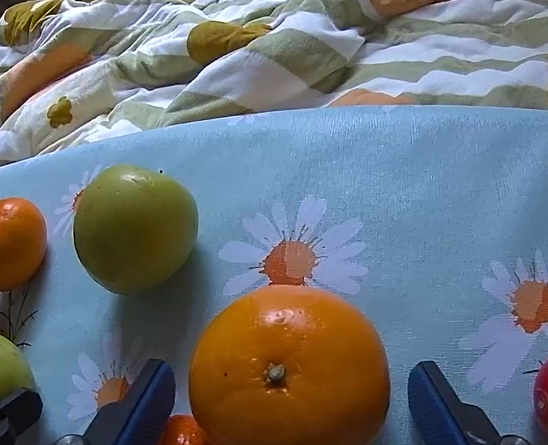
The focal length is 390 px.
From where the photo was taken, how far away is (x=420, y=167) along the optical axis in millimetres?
162

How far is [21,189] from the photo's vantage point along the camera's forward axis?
0.266m

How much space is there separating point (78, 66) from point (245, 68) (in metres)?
0.560

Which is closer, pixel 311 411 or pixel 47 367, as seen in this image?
pixel 311 411

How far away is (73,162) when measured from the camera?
254 millimetres

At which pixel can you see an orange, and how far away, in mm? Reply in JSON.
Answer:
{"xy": [287, 382], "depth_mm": 84}

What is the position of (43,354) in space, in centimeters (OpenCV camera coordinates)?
(-12.4, 6.6, 17.1)

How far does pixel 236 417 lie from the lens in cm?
8.4

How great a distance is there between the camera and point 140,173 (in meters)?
0.144

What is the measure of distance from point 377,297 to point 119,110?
1.974ft

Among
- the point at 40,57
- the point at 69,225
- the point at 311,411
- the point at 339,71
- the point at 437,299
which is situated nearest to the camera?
the point at 311,411

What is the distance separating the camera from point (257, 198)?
179mm

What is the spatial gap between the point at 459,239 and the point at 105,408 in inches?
5.30

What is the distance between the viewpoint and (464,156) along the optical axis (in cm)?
15.8

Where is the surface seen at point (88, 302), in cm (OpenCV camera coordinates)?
(-9.6, 3.9, 17.9)

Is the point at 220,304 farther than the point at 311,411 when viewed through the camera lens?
Yes

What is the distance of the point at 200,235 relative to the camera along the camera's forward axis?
0.584 ft

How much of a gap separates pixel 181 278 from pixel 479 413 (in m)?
0.132
